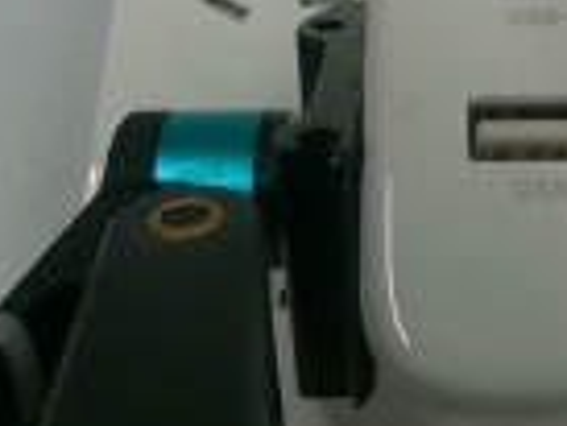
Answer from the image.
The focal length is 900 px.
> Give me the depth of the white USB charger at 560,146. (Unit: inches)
~3.3 in
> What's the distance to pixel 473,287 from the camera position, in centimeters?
~8.1 cm
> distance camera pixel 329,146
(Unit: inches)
~3.4 in
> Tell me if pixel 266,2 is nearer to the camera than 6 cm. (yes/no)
No
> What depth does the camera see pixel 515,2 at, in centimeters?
~8.8 cm
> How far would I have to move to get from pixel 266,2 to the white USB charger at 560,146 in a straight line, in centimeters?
~5.7 cm
